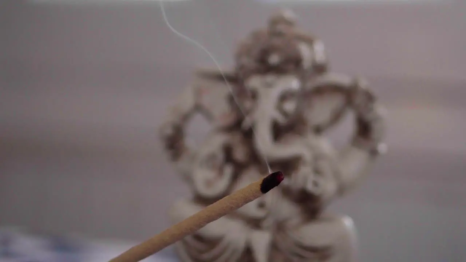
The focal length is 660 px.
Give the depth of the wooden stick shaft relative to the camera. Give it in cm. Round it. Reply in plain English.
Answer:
The wooden stick shaft sits about 16 centimeters away.
